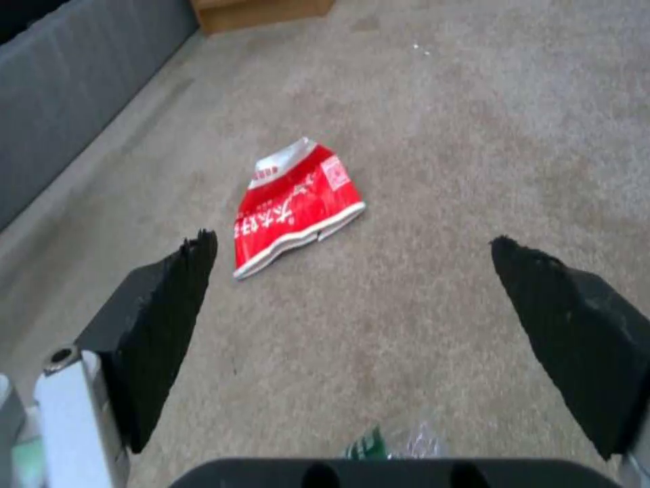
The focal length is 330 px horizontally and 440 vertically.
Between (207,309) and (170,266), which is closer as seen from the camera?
(170,266)

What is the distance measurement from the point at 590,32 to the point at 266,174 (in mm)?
485

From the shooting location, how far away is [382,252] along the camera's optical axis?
366 mm

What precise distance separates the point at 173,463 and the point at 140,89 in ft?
2.666

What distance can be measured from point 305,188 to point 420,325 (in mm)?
194

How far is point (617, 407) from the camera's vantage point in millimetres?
75

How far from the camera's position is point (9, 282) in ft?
1.753

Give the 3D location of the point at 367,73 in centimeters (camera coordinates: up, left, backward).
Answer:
(23.1, -7.5, -58.7)

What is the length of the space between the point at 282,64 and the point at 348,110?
0.250 metres

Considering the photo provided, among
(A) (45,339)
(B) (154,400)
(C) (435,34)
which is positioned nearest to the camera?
(B) (154,400)

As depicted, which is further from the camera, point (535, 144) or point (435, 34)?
point (435, 34)

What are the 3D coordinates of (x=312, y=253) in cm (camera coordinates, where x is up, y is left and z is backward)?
(-0.7, 1.5, -39.4)

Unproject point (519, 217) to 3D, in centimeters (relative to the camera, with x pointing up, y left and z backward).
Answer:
(2.2, -20.2, -33.9)

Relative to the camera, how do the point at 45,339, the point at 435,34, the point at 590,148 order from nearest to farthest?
1. the point at 590,148
2. the point at 45,339
3. the point at 435,34

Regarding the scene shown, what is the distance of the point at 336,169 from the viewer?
0.417m

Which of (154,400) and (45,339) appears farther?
(45,339)

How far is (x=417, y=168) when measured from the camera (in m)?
0.420

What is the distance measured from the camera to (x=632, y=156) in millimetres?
339

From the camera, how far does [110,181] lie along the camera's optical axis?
63.6 centimetres

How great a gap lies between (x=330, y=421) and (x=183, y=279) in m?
0.220

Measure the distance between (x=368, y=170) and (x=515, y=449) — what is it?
29.1cm

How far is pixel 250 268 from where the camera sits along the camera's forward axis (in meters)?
0.396

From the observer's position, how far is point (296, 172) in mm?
410
